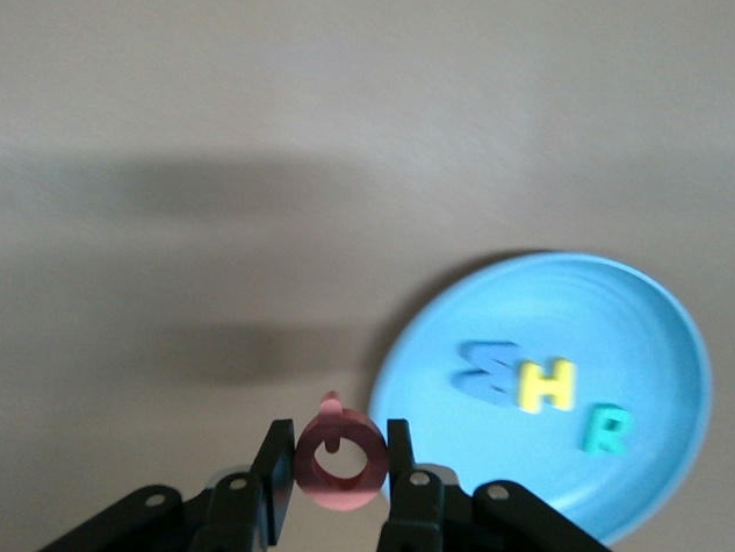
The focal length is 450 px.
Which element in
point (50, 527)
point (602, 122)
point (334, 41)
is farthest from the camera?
point (50, 527)

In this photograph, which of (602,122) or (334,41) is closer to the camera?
(334,41)

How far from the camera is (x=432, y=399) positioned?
0.868ft

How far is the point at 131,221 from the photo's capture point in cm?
23.5

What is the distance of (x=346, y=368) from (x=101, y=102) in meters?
0.189

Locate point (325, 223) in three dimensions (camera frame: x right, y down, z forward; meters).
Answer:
(-0.023, -0.028, 0.244)

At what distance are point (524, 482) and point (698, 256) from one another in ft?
0.576

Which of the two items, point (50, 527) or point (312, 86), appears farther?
point (50, 527)

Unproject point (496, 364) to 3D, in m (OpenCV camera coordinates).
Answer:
(0.075, 0.051, 0.259)

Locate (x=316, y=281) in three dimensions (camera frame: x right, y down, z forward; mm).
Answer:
(-28, 3, 250)

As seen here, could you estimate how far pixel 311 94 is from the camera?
22.9cm

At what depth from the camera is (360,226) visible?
24.6 cm

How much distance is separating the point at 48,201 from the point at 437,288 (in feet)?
0.690

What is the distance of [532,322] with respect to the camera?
0.261 m

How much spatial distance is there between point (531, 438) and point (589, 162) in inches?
6.65

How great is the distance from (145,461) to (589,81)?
33.2cm

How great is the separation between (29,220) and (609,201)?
31.4 cm

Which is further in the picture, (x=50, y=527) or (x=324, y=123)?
(x=50, y=527)

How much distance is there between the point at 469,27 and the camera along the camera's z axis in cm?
22.8

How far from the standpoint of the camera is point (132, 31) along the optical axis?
21.6 centimetres

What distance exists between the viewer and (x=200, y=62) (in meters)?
0.221

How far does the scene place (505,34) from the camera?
231 mm

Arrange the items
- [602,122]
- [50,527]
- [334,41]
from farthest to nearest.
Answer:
1. [50,527]
2. [602,122]
3. [334,41]
